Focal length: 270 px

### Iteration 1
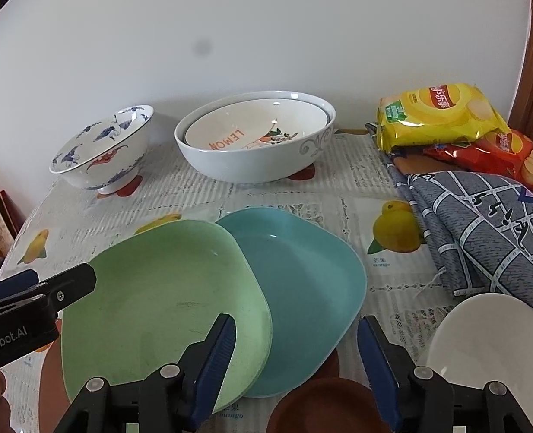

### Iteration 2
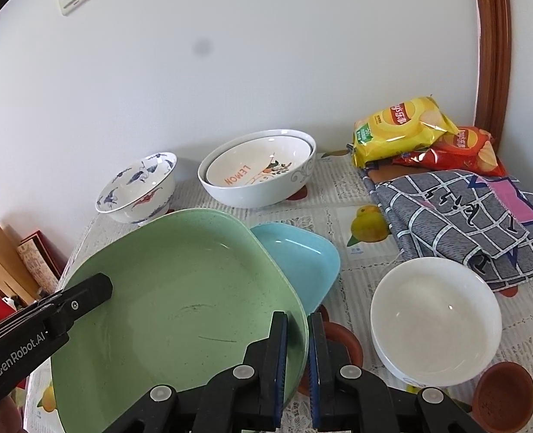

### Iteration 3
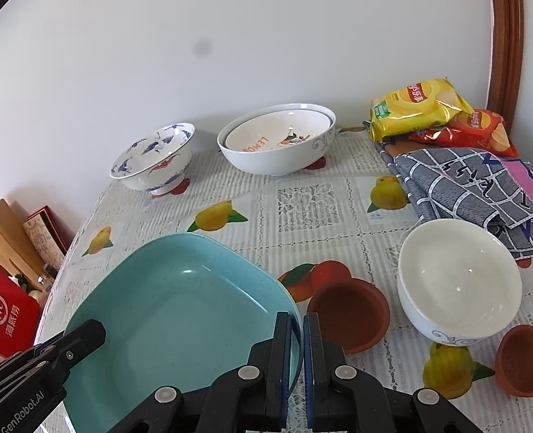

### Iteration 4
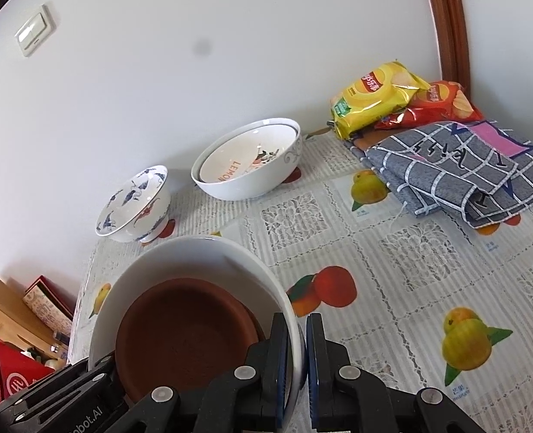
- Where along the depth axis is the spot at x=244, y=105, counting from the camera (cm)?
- Roughly 51.1 centimetres.
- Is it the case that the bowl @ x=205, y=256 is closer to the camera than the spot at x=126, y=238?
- yes
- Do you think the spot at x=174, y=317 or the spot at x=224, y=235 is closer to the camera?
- It's the spot at x=174, y=317.
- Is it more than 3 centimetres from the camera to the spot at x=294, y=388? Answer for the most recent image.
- yes
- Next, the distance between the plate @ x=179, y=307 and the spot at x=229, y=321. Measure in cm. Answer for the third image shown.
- Looks like 3.7 centimetres.
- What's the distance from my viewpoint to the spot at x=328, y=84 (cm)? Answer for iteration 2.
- Around 46.7 centimetres.
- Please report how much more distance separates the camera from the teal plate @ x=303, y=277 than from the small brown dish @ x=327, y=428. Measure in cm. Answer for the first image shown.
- Roughly 9.3 centimetres farther from the camera.
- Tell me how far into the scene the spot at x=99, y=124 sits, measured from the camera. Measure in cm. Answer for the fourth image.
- 46.3 centimetres or so.
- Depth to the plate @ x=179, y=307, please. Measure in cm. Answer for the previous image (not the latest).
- The camera is 15.5 centimetres from the plate @ x=179, y=307.
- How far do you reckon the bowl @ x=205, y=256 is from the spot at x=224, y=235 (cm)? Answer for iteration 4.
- 24.9 centimetres
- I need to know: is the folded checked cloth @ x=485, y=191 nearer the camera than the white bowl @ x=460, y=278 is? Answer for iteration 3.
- no
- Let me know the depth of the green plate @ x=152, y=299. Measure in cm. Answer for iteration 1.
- It's roughly 18.0 centimetres from the lens.
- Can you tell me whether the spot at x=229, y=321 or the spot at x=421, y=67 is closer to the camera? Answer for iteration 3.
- The spot at x=229, y=321 is nearer the lens.
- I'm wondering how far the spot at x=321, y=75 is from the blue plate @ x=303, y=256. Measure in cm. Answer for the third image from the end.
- Estimated: 35.6 centimetres.
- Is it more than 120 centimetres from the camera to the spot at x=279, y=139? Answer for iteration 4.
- no
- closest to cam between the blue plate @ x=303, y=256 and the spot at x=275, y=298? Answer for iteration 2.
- The spot at x=275, y=298 is closer.
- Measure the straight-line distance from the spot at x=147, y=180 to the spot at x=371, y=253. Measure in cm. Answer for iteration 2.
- 46.7 centimetres
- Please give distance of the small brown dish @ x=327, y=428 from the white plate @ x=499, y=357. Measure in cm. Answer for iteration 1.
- I get 13.6 centimetres.
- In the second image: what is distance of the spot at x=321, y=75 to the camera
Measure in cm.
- 45.8 centimetres, roughly.
